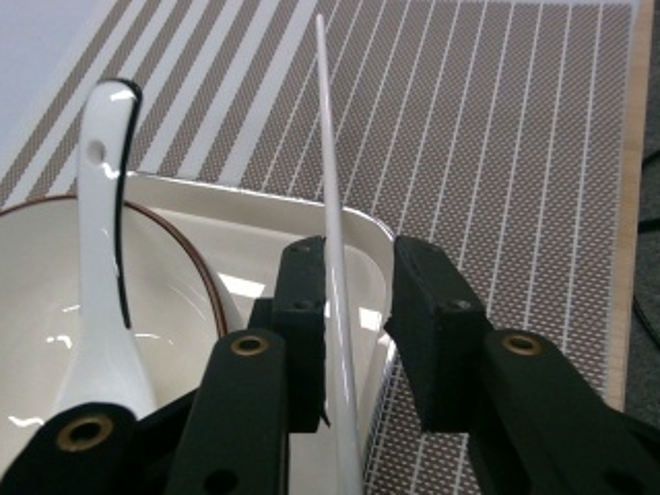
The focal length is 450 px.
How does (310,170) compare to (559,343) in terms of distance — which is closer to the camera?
(559,343)

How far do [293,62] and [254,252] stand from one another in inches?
4.23

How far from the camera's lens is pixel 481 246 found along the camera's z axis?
0.171 metres

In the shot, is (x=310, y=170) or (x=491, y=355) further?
(x=310, y=170)

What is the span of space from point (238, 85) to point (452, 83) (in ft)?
0.349

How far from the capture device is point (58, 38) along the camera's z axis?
0.911ft

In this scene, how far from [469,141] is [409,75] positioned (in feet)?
0.154

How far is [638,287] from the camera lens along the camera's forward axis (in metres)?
0.779

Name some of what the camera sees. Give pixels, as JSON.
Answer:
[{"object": "white chopstick", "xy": [331, 256]}]

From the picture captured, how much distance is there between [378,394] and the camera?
149 mm

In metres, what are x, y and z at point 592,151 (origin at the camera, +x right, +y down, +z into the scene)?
(0.104, -0.038, 0.178)

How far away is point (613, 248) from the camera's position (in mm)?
161

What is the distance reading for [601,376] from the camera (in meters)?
0.146

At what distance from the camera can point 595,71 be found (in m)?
0.193

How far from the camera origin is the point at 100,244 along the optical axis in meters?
0.122

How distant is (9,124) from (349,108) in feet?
0.654

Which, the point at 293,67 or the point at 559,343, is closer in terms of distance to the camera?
the point at 559,343

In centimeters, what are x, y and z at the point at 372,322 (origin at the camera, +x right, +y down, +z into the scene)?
(1.5, 2.7, 16.3)
